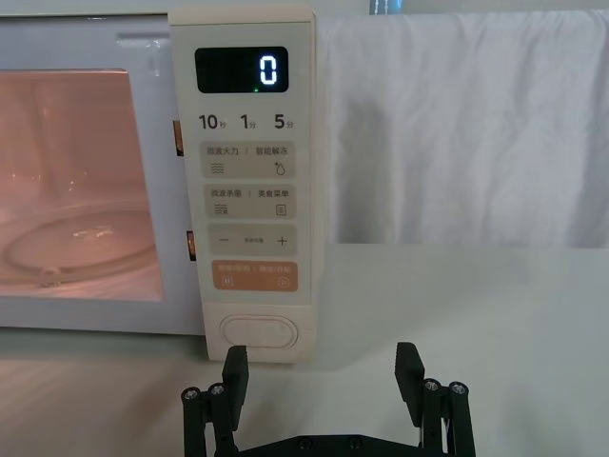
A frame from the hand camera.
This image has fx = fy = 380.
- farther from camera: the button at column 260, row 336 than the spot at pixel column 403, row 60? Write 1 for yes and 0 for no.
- 0
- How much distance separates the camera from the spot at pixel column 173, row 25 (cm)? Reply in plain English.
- Relative to the camera, the spot at pixel column 173, row 25 sits at a depth of 20.4cm.
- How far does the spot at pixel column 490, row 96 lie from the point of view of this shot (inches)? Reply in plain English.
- The range from the camera to the spot at pixel column 490, row 96 is 21.0in.
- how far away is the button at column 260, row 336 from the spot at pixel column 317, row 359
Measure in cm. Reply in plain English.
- A straight line from the spot at pixel column 317, row 359 to the button at column 260, row 336 would be 6.1cm long.
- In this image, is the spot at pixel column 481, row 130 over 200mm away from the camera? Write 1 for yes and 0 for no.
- 1
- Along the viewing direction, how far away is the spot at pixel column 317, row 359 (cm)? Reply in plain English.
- The spot at pixel column 317, row 359 appears at a camera distance of 30.9cm.
